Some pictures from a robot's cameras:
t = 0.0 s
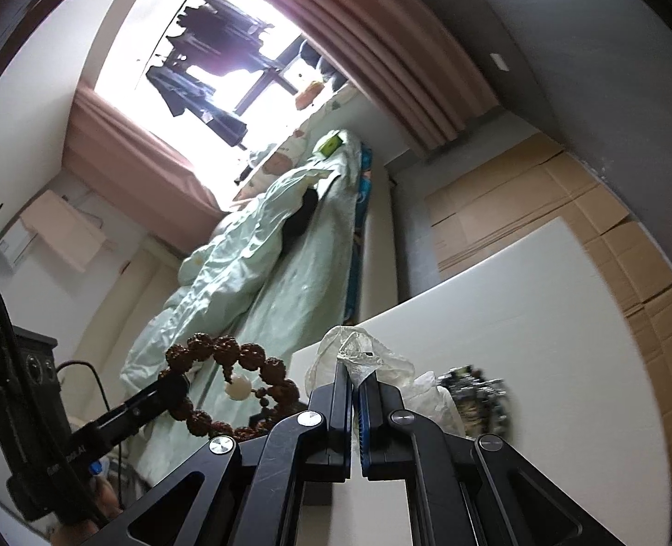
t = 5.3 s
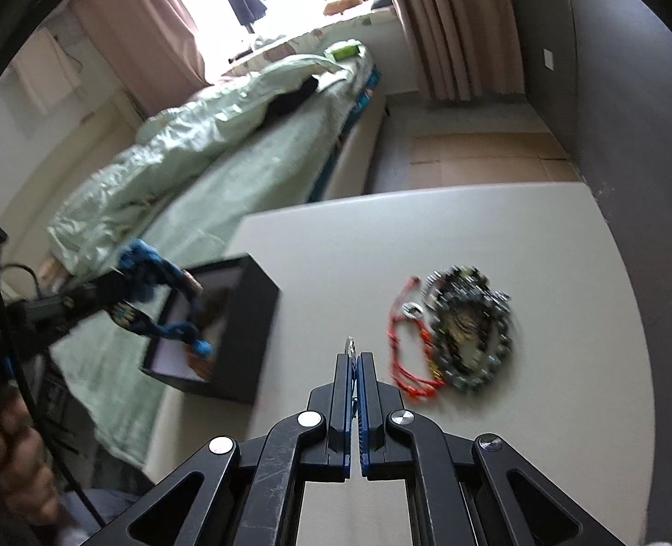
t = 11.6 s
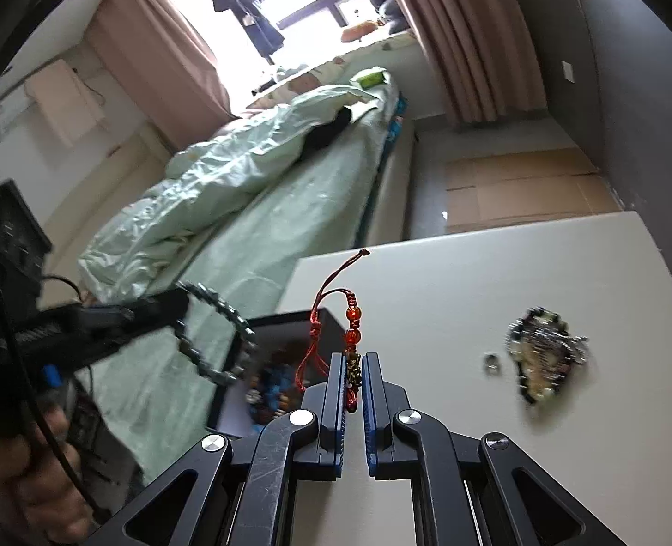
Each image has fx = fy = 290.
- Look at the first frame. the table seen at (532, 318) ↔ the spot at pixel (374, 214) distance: 0.90 meters
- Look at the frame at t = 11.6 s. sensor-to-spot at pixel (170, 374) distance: 0.37 meters
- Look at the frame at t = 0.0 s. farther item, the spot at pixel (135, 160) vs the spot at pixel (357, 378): the spot at pixel (135, 160)
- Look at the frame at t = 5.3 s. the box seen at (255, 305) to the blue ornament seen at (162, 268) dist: 0.11 meters
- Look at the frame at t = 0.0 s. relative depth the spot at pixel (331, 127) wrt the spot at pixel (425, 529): 1.48 meters
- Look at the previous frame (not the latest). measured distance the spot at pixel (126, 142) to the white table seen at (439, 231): 2.52 meters
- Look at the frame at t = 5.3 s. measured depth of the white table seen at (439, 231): 0.24 meters
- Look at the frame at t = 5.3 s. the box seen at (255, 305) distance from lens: 0.23 meters
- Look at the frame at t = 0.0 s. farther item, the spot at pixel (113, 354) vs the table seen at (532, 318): the spot at pixel (113, 354)
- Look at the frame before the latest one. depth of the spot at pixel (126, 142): 1.66 meters
